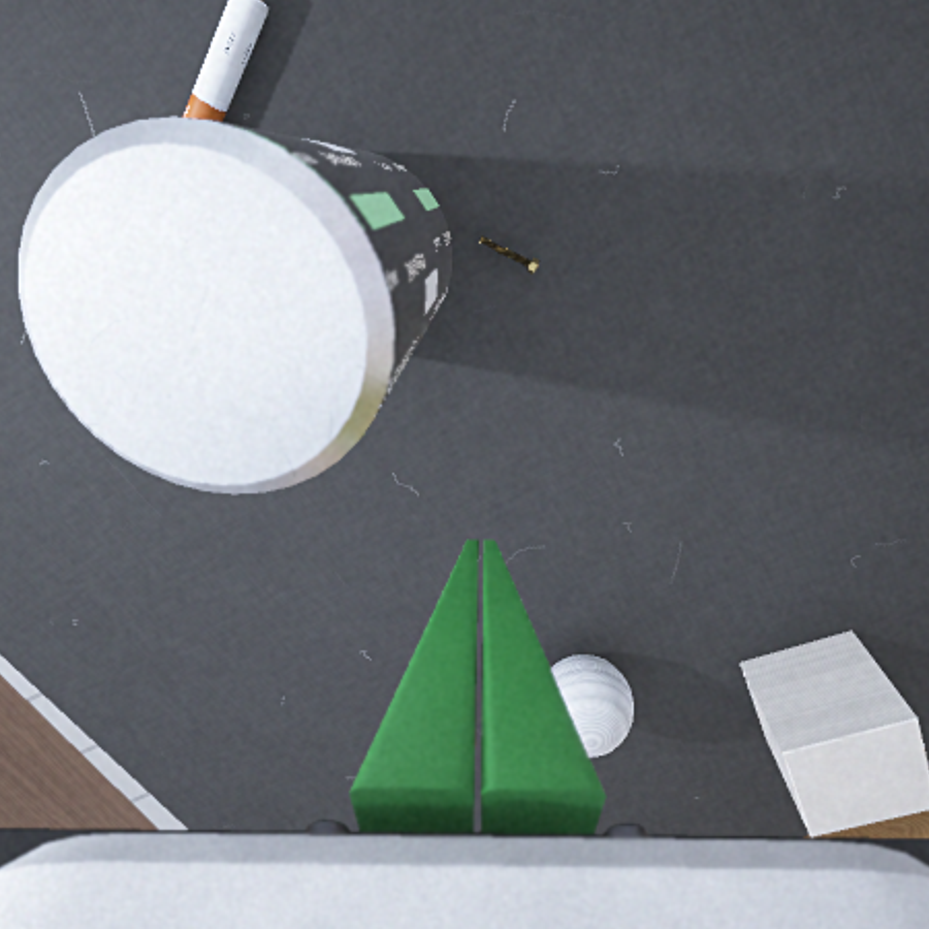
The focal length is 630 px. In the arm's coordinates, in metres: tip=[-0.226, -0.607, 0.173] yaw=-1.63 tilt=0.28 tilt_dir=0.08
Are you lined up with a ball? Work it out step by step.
Ball: at (595, 700)
Spot straight below the gripper: (495, 382)
Offset right in the image ≈ 0.042 m
Offset up in the image ≈ -0.120 m
Image right, in the arm's axes = (cos(yaw), sin(yaw)) = (cos(-1.63), sin(-1.63)) = (-0.059, -0.998)
Image up, in the arm's axes = (-sin(yaw), cos(yaw)) = (0.998, -0.059)
Move = offset right × image right + offset up × image up = 0.042 × (-0.059, -0.998) + (-0.120) × (0.998, -0.059) = (-0.122, -0.035) m
Goal = tip + move = (-0.226, -0.607) + (-0.122, -0.035) = (-0.348, -0.642) m
Distance to move = √((-0.122)² + (-0.035)²) = 0.127 m
Lined up (within 0.02 m)? 0.127 ≥ 0.02, so no
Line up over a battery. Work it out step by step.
Battery: at (228, 56)
Spot straight below the gripper: (495, 382)
Offset right in the image ≈ -0.083 m
Offset up in the image ≈ 0.104 m
Image right, in the arm's axes = (cos(yaw), sin(yaw)) = (cos(-1.63), sin(-1.63)) = (-0.059, -0.998)
Image up, in the arm's axes = (-sin(yaw), cos(yaw)) = (0.998, -0.059)
Move = offset right × image right + offset up × image up = -0.083 × (-0.059, -0.998) + 0.104 × (0.998, -0.059) = (0.109, 0.077) m
Goal = tip + move = (-0.226, -0.607) + (0.109, 0.077) = (-0.117, -0.530) m
Distance to move = √(0.109² + 0.077²) = 0.133 m
Lined up before the move (within 0.02 m)? 0.133 ≥ 0.02, so no
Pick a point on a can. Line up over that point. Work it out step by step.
Can: at (228, 296)
Spot straight below the gripper: (495, 382)
Offset right in the image ≈ -0.042 m
Offset up in the image ≈ 0.053 m
Image right, in the arm's axes = (cos(yaw), sin(yaw)) = (cos(-1.63), sin(-1.63)) = (-0.059, -0.998)
Image up, in the arm's axes = (-sin(yaw), cos(yaw)) = (0.998, -0.059)
Move = offset right × image right + offset up × image up = -0.042 × (-0.059, -0.998) + 0.053 × (0.998, -0.059) = (0.055, 0.039) m
Goal = tip + move = (-0.226, -0.607) + (0.055, 0.039) = (-0.171, -0.568) m
Distance to move = √(0.055² + 0.039²) = 0.067 m
Lined up before the move (within 0.02 m)? 0.067 ≥ 0.02, so no
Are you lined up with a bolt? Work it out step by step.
Bolt: at (515, 257)
Spot straight below the gripper: (495, 382)
Offset right in the image ≈ 0.005 m
Offset up in the image ≈ 0.046 m
Image right, in the arm's axes = (cos(yaw), sin(yaw)) = (cos(-1.63), sin(-1.63)) = (-0.059, -0.998)
Image up, in the arm's axes = (-sin(yaw), cos(yaw)) = (0.998, -0.059)
Move = offset right × image right + offset up × image up = 0.005 × (-0.059, -0.998) + 0.046 × (0.998, -0.059) = (0.046, -0.008) m
Goal = tip + move = (-0.226, -0.607) + (0.046, -0.008) = (-0.180, -0.615) m
Distance to move = √(0.046² + (-0.008)²) = 0.047 m
Lined up (within 0.02 m)? 0.047 ≥ 0.02, so no
